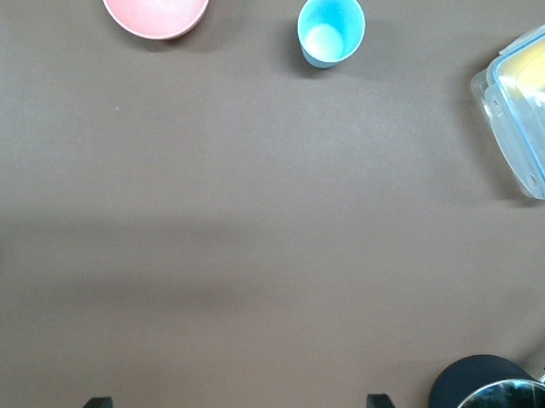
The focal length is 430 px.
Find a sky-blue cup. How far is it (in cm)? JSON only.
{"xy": [330, 21], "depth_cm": 53.8}
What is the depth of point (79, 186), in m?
0.594
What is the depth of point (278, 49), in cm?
55.7
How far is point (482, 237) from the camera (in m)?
0.600
